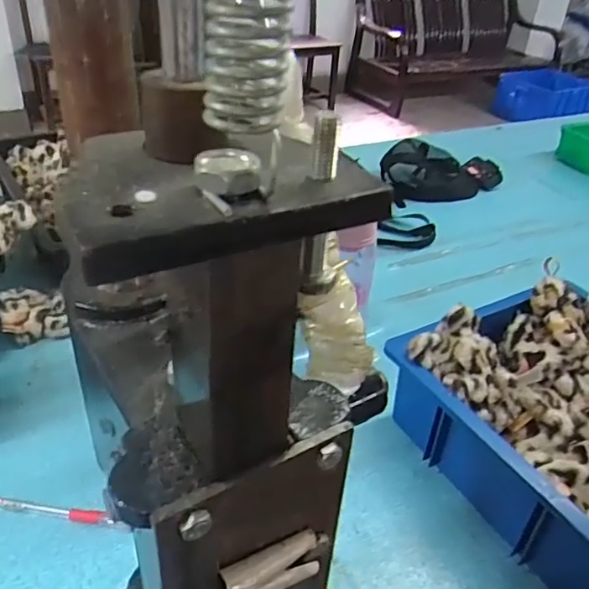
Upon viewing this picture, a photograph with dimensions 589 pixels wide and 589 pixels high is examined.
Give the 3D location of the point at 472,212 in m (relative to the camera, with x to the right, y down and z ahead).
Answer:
(0.401, -0.184, 1.285)

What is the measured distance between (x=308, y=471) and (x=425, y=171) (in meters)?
1.215

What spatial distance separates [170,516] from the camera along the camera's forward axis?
0.180m

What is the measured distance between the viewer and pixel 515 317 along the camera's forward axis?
71.8 cm

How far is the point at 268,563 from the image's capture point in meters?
0.214

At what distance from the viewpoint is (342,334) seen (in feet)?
0.979

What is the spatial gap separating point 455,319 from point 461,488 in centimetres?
18.2

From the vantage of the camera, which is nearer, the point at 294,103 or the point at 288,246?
the point at 288,246

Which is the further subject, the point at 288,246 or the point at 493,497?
the point at 493,497

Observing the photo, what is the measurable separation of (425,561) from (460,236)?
72.3 cm

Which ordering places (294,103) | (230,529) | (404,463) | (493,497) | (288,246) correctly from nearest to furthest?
(288,246), (230,529), (294,103), (493,497), (404,463)

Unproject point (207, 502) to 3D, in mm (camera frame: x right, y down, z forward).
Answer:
(-28, 67, 185)

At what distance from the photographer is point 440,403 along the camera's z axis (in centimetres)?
58.1

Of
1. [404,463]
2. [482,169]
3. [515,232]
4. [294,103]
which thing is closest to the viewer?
[294,103]

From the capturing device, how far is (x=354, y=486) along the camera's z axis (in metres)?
0.622

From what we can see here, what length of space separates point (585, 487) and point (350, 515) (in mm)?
245

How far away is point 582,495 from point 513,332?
206 mm

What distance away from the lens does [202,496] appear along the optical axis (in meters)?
0.185

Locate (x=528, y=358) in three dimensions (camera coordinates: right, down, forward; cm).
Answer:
(27.9, 7.7, 68.3)

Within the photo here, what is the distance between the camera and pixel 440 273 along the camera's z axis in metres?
1.003

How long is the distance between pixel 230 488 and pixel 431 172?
1.256 m

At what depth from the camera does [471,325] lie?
654 millimetres

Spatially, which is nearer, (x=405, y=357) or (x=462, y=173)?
(x=405, y=357)
